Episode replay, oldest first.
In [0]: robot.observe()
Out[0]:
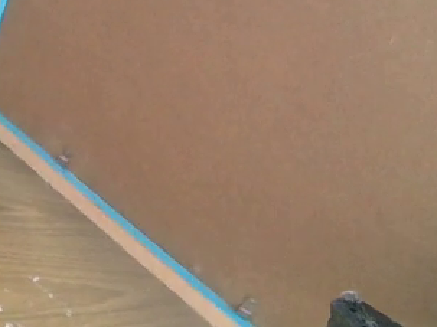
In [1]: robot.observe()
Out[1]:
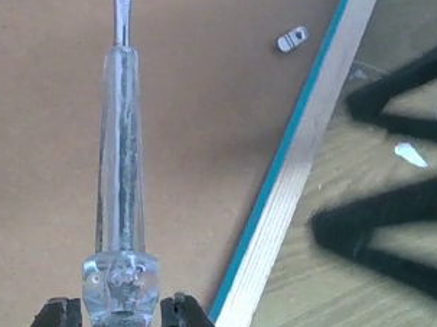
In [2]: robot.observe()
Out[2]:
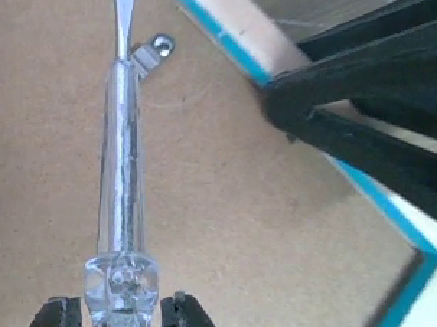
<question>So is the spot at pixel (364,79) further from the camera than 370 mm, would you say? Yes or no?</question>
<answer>No.</answer>
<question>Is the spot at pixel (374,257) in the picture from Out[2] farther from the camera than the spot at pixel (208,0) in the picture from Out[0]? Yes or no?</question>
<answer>No.</answer>
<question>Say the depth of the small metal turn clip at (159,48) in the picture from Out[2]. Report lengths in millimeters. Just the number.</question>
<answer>176</answer>
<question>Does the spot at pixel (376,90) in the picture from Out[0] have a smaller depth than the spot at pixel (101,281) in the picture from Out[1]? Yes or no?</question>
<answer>No.</answer>
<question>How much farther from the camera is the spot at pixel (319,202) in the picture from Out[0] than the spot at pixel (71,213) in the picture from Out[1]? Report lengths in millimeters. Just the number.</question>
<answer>122</answer>
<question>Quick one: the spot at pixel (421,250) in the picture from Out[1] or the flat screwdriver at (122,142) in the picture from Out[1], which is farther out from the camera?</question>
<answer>spot at pixel (421,250) in the picture from Out[1]</answer>
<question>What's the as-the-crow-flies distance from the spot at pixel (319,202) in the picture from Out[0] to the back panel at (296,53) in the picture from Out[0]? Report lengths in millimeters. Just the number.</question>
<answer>89</answer>
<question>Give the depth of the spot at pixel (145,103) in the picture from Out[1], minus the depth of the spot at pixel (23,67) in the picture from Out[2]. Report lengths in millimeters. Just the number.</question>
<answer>93</answer>
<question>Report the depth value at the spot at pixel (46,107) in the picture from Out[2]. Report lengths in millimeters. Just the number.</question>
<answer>163</answer>
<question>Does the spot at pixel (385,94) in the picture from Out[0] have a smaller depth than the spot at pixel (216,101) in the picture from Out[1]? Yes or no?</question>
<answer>No.</answer>
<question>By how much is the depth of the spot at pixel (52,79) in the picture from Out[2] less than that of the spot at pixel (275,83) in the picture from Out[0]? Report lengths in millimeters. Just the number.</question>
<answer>189</answer>
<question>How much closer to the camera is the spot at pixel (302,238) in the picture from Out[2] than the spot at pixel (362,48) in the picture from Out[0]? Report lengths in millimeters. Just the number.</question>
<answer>134</answer>
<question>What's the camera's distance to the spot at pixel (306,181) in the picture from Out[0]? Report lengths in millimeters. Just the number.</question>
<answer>354</answer>
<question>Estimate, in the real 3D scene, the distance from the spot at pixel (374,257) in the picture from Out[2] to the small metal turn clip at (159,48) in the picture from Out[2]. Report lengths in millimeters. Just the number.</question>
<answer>102</answer>
